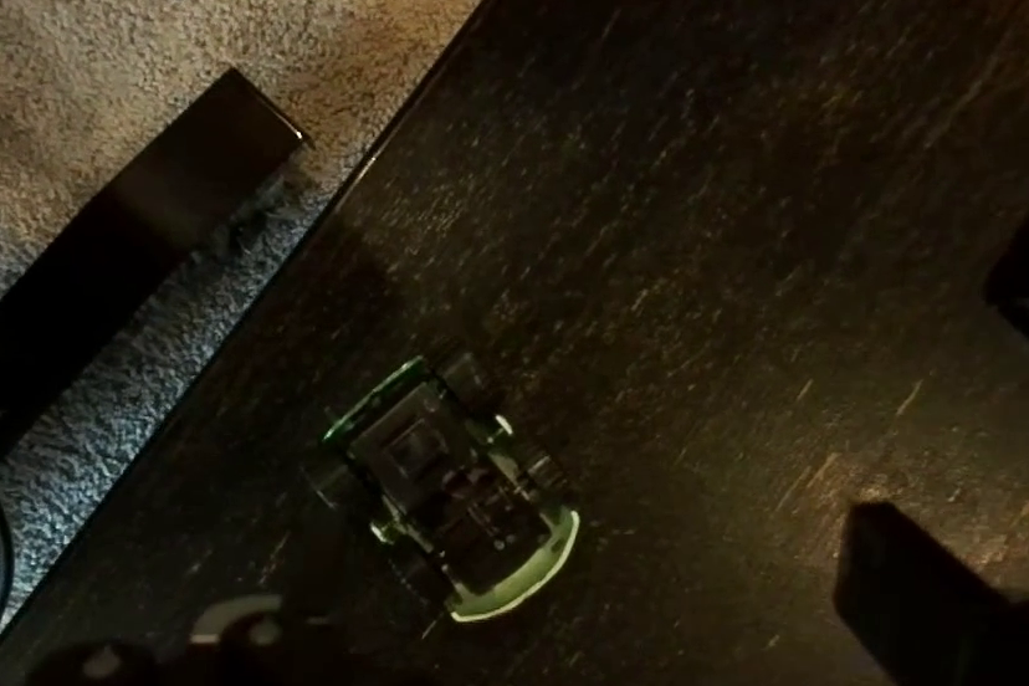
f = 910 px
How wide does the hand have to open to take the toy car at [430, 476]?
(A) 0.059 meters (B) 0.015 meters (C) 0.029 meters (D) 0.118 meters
(A)
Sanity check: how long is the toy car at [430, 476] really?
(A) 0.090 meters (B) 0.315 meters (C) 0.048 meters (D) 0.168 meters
(A)
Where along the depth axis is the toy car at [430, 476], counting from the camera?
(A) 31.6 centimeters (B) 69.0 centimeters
(A)
